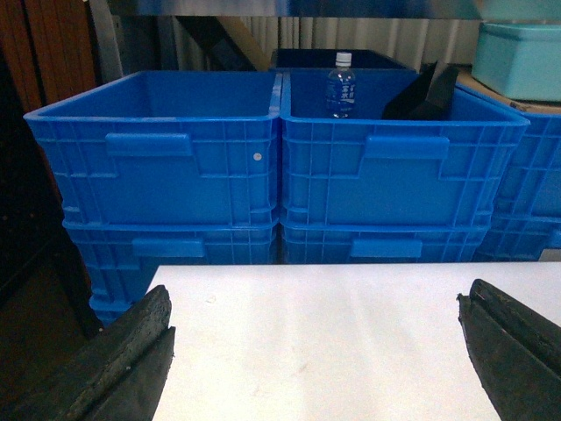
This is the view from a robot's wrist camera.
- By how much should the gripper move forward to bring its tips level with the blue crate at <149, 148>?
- 33.7 centimeters
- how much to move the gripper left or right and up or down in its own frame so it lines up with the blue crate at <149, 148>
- left by 17.4 centimeters and down by 7.4 centimeters
